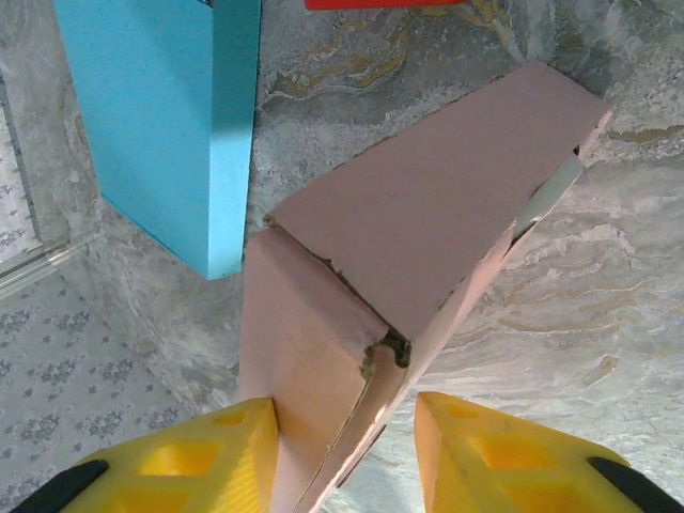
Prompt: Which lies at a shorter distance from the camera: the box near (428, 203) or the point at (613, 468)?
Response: point at (613, 468)

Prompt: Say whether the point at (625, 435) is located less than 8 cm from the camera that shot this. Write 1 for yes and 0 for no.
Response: 0

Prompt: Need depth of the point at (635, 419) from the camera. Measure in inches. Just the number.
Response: 7.8

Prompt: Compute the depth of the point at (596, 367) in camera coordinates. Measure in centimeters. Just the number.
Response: 19.6

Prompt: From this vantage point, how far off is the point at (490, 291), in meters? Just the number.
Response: 0.209

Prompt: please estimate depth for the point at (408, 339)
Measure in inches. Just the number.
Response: 2.5

